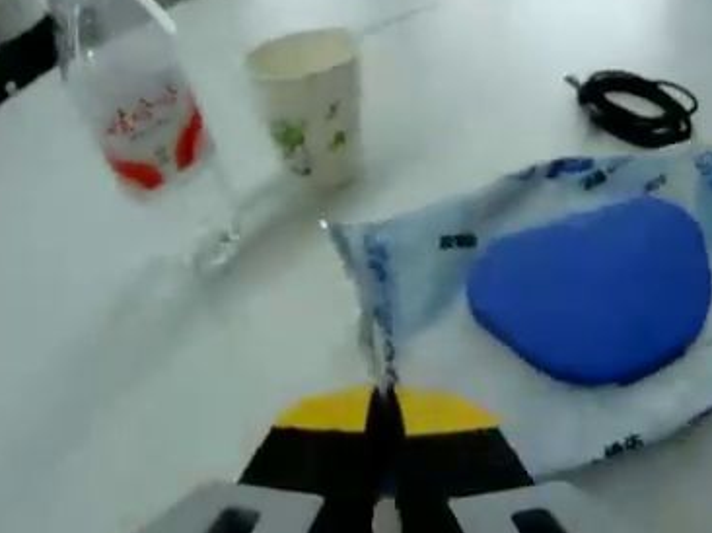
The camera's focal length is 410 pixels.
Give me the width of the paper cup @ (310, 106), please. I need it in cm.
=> 5 cm.
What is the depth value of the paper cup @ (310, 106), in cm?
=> 20 cm.
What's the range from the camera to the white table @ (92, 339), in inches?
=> 7 in.
